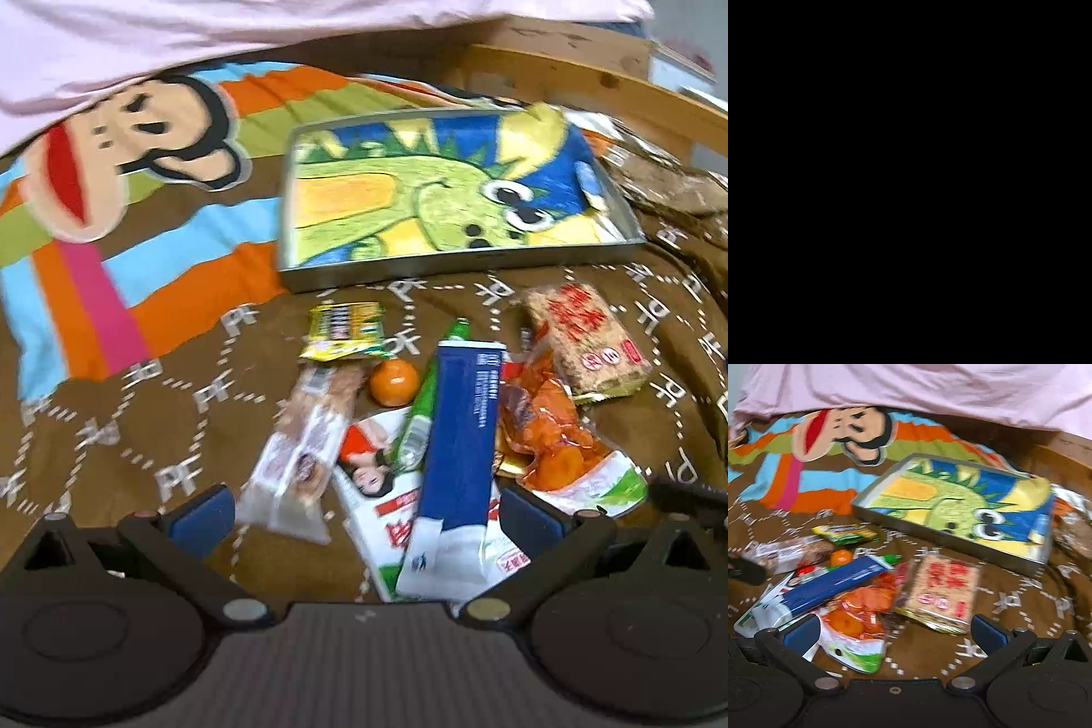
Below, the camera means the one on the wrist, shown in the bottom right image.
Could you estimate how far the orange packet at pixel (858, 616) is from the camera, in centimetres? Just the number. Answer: 21.6
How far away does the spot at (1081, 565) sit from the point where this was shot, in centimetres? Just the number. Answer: 27.0
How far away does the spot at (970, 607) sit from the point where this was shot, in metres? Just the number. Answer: 0.246
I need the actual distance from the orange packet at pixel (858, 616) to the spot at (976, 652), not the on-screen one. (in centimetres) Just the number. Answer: 12.4
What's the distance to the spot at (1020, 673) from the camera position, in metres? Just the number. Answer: 0.055
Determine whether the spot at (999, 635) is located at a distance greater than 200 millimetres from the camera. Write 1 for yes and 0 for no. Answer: 0
